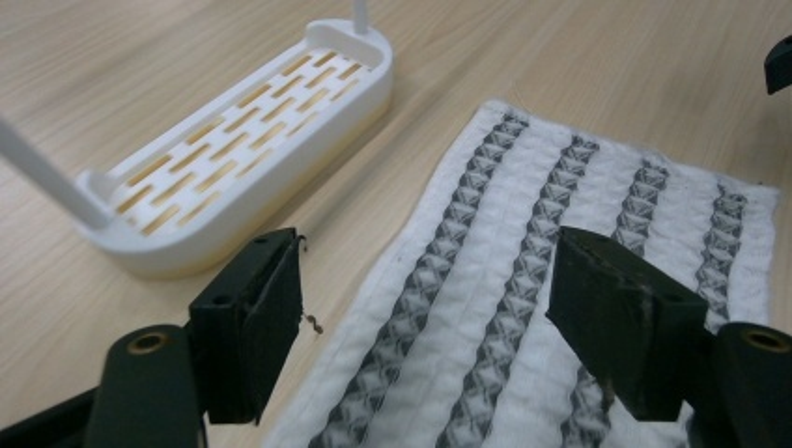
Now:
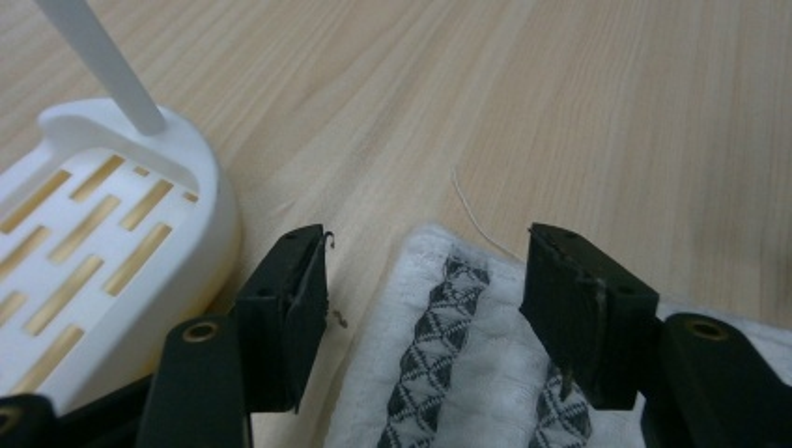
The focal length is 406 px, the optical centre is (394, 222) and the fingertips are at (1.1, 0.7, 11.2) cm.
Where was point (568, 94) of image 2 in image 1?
[594, 52]
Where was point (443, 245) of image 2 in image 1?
[504, 108]
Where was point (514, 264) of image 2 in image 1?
[545, 122]
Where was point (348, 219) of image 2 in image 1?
[450, 97]
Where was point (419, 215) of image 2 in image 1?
[491, 97]
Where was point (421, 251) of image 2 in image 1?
[491, 108]
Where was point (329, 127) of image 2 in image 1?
[442, 56]
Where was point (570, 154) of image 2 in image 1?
[590, 81]
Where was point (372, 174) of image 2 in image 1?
[466, 79]
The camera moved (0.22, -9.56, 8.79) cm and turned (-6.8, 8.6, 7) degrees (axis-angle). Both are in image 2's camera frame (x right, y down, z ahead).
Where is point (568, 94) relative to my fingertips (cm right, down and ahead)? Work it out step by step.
Match in image 1: (594, 52)
Lens distortion: small
Corrected for the turn = (594, 52) rotated by (6.8, -8.6, -7) degrees = (508, -16)
Disparity in y = -16 − 94 = -110 px
Pixels from centre = -16 − 222 = -238 px
Depth = (focal length × move down − pixels from centre × move ahead) / disparity = (406 × (-9.56) − (-238) × 8.79) / (-110) = (-3881.36 − (-2092.02)) / (-110) = -1789.34 / (-110) = 16.3 cm
Right of the camera = (x − centre x) × depth / focal length = (568 − 394) × 16.3 / 406 = 7.0 cm
Down from the camera = (y − centre y) × depth / focal length = (94 − 222) × 16.3 / 406 = -5.1 cm
Offset = (right, down, depth) − fingertips = (7.0, -5.1, 16.3) − (1.1, 0.7, 11.2) = (5.9, -5.8, 5.1) cm
Would closing now pinch that exact spot? no
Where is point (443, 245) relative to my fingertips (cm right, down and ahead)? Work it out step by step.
Match in image 1: (504, 108)
Lens distortion: small
Corrected for the turn = (504, 108) rotated by (6.8, -8.6, -7) degrees = (426, 49)
Disparity in y = 49 − 245 = -196 px
Pixels from centre = 49 − 222 = -173 px
Depth = (focal length × move down − pixels from centre × move ahead) / disparity = (406 × (-9.56) − (-173) × 8.79) / (-196) = (-3881.36 − (-1520.67)) / (-196) = -2360.69 / (-196) = 12.0 cm
Right of the camera = (x − centre x) × depth / focal length = (443 − 394) × 12.0 / 406 = 1.4 cm
Down from the camera = (y − centre y) × depth / focal length = (245 − 222) × 12.0 / 406 = 0.7 cm
Offset = (right, down, depth) − fingertips = (1.4, 0.7, 12.0) − (1.1, 0.7, 11.2) = (0.3, 0.0, 0.8) cm
Would closing now pinch that exact spot? maybe
